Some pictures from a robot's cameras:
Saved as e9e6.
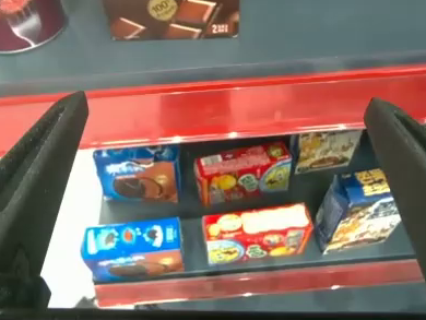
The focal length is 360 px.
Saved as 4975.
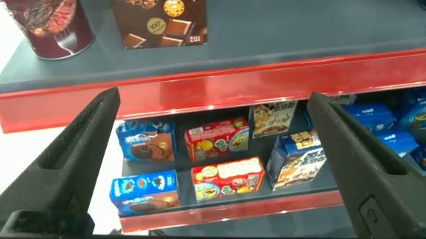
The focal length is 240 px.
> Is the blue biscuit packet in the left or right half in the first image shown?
Left
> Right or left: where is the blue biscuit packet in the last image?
Left
